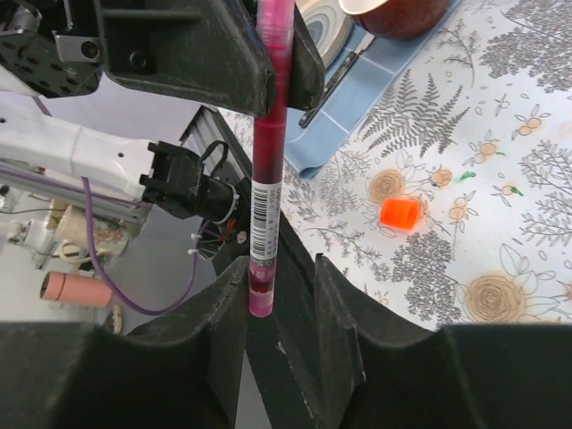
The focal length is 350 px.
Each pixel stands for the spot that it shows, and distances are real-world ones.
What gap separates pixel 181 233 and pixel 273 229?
572 mm

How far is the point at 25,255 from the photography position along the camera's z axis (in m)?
2.55

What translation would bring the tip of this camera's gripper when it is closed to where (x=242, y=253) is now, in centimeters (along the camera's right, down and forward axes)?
(-6.0, 3.0, 34.7)

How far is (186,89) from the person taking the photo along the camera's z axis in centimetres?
11.1

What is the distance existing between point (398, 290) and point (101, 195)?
26.79 inches

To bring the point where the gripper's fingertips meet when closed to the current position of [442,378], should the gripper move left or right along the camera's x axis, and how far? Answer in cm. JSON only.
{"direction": "right", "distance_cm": 1.6}

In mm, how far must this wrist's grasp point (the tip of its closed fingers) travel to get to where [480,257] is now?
201

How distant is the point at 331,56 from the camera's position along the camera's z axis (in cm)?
46.9

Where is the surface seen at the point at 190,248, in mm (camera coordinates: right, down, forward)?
(-167, 52, 614)

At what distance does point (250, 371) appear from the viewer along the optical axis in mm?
417

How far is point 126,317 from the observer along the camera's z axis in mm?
716

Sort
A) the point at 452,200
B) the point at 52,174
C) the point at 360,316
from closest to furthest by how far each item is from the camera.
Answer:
the point at 360,316 → the point at 452,200 → the point at 52,174

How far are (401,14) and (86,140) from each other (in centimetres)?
37.7

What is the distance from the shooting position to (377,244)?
1.138 feet

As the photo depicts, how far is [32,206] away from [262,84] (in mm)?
1404

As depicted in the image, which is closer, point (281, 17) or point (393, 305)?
point (281, 17)

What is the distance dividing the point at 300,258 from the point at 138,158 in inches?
9.35

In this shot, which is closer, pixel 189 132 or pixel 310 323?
pixel 310 323

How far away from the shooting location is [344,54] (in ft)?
1.54

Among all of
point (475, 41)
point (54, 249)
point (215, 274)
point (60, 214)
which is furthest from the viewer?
point (54, 249)

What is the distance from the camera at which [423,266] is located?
30.8cm

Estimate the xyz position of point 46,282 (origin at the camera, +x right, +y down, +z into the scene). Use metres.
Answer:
(-0.519, 0.139, 0.750)

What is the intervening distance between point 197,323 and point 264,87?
5.9 cm

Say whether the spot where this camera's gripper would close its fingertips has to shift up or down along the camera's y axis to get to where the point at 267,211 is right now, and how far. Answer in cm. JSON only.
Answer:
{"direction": "up", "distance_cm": 2.1}

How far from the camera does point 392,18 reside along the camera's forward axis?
34.8cm

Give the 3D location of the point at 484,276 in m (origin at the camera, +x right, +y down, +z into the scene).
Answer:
(0.154, 0.045, 0.270)

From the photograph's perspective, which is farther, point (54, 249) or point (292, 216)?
point (54, 249)
